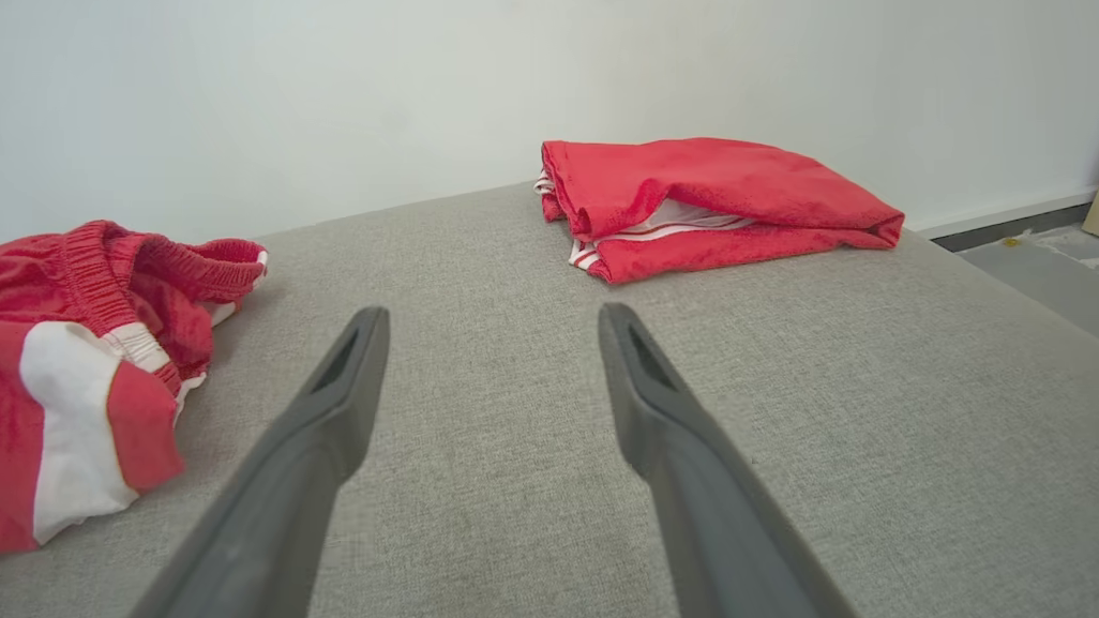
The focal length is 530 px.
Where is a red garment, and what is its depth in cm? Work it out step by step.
Location: (695, 204)
Edges: (544, 213), (889, 205)
Apparent size = √((889 - 544)² + (213 - 205)²) = 345 px
Actual size ≈ 21.8 cm
Depth = focal length · actual size / apparent size = 530 · 21.8 / 345 = 33.5 cm
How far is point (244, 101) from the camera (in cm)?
56.9
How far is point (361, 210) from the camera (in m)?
0.647
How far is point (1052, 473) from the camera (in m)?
0.185
